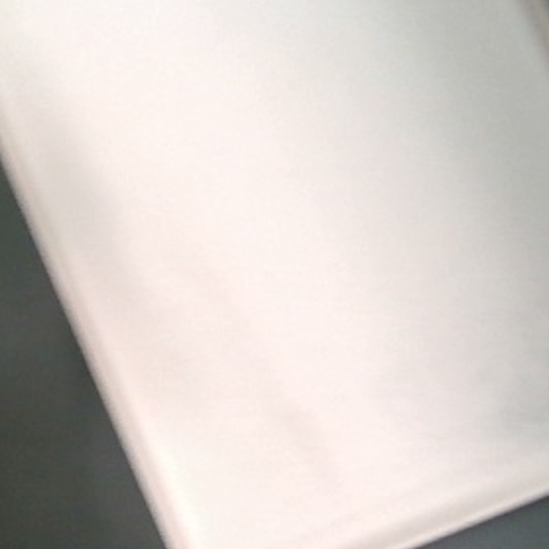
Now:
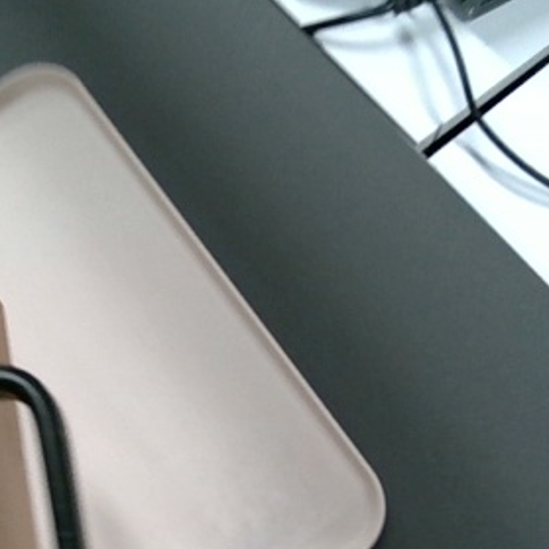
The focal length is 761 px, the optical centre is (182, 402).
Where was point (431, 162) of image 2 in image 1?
out of view
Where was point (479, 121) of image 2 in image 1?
out of view
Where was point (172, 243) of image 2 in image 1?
[503, 3]
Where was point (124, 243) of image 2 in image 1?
out of view
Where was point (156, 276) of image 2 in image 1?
[474, 46]
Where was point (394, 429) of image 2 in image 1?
out of view
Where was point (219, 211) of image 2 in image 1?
out of view
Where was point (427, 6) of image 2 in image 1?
out of view
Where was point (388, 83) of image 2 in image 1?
out of view
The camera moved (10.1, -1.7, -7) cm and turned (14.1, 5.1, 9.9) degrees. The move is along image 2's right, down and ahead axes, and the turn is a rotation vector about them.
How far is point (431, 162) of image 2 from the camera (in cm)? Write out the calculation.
Match in image 1: out of view, so can't triangulate
Depth ≈ 48.4 cm
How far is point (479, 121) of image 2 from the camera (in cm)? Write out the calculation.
Match in image 1: out of view, so can't triangulate
Depth ≈ 50.5 cm
